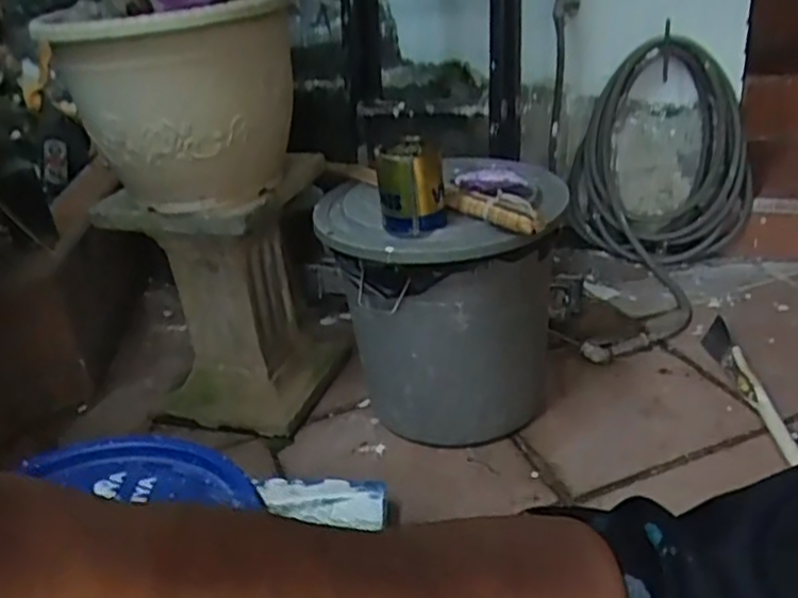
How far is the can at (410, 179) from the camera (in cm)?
110.4
